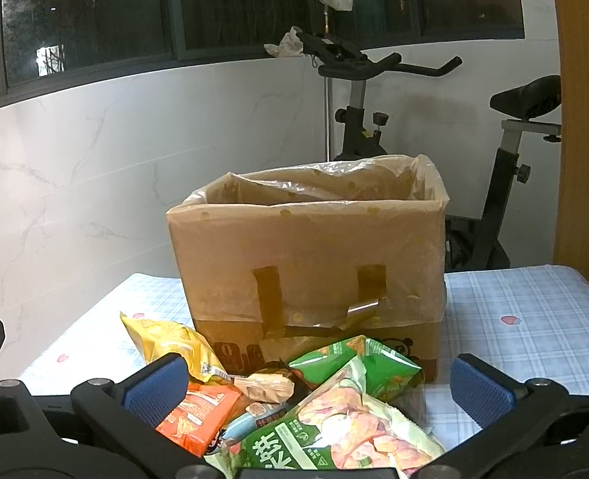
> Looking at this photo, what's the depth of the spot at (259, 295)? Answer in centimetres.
Somewhere near 43.8 centimetres.
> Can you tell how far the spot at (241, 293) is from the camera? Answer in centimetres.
It's about 44.4 centimetres away.
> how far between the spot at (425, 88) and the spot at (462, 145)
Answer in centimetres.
Straight line: 25.4 centimetres.
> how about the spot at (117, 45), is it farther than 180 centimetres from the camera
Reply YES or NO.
NO.
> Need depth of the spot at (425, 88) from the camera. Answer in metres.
Approximately 1.393 metres.
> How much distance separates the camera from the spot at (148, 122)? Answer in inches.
It's roughly 51.2 inches from the lens.
